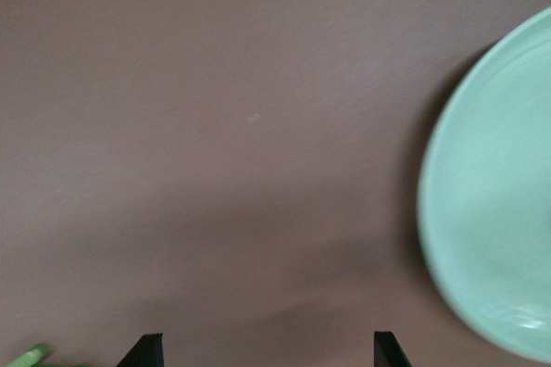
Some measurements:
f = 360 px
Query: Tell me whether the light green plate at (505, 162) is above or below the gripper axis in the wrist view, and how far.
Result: Up: 0.081 metres.
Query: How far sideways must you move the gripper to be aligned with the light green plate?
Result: Right: 0.134 metres.
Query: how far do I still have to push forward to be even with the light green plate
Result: Roughly 0.050 metres.
